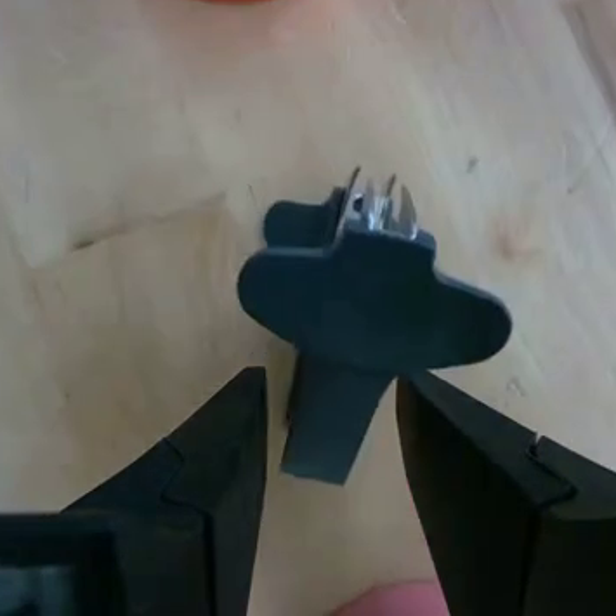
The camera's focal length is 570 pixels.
Please find the distance between the stapler remover seen at 368,316 and the gripper's fingertips. Use a full sentence.
The distance separating the stapler remover seen at 368,316 from the fingertips is 30 mm.
